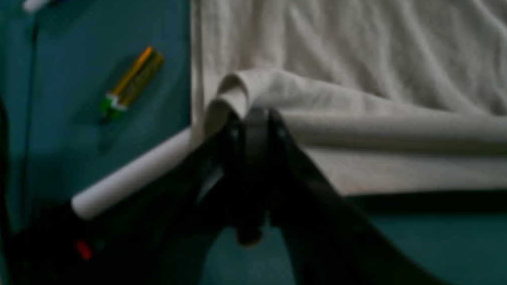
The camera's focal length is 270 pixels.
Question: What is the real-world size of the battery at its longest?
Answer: 53 millimetres

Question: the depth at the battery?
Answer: 167 millimetres

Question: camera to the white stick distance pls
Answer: 163 millimetres

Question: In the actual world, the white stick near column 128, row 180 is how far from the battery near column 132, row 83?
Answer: 59 millimetres

